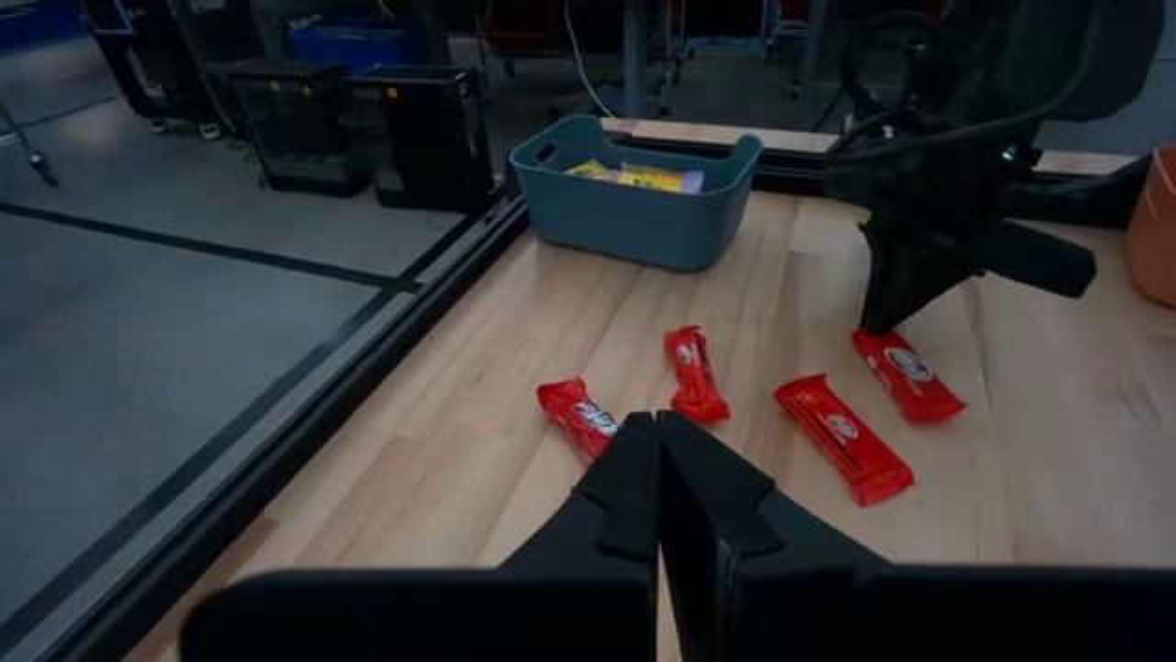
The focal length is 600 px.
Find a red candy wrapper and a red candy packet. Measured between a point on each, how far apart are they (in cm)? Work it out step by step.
Red candy wrapper: at (864, 458), depth ≈ 33.2 cm
Red candy packet: at (688, 355), depth ≈ 39.1 cm
Offset across the image ≈ 10.6 cm
Depth offset = 39.1 - 33.2 = 5.9 cm
Distance = sqrt(offset across the image^2 + depth offset^2) = sqrt(10.6^2 + 5.9^2) = 12.1 cm
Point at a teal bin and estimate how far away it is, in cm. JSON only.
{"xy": [627, 221], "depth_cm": 49.4}
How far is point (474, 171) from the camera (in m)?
2.435
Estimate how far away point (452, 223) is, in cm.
241.2
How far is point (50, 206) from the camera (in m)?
2.743
